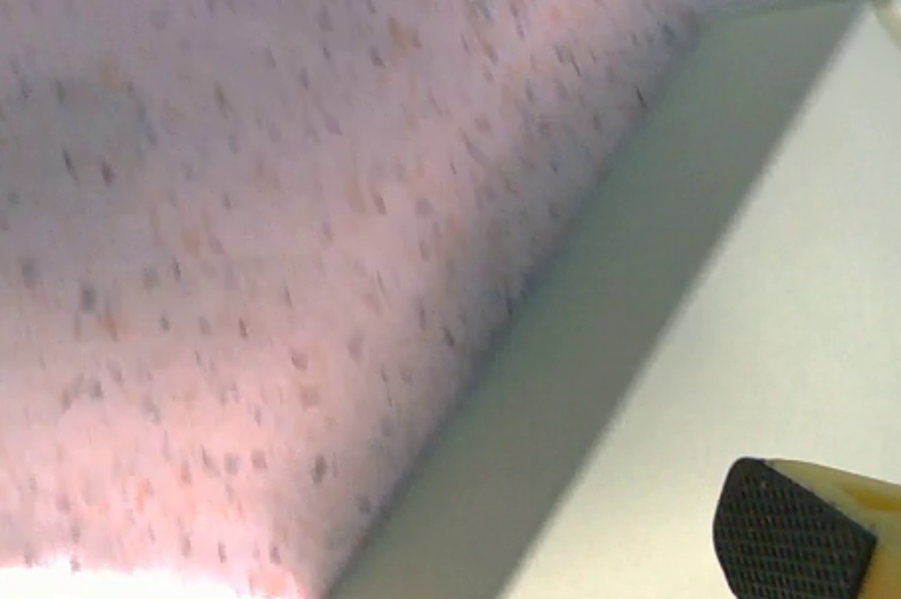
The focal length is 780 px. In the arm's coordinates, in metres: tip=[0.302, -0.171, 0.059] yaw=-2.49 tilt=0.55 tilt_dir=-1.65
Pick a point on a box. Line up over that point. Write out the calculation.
Box: at (757, 292)
Spot straight below the gripper: (245, 383)
Error right in the picture ≈ 0.077 m
Error up in the picture ≈ 0.019 m
Picture right, in the arm's axes = (cos(yaw), sin(yaw)) = (cos(-2.49), sin(-2.49)) = (-0.795, -0.606)
Picture up, in the arm's axes = (-sin(yaw), cos(yaw)) = (0.606, -0.795)
Move = error right × picture right + error up × picture up = 0.077 × (-0.795, -0.606) + 0.019 × (0.606, -0.795) = (-0.050, -0.062) m
New position = tip + move = (0.302, -0.171) + (-0.050, -0.062) = (0.252, -0.233) m
Distance to move = √((-0.050)² + (-0.062)²) = 0.080 m
Already lined up (within 0.02 m)? 0.080 ≥ 0.02, so no
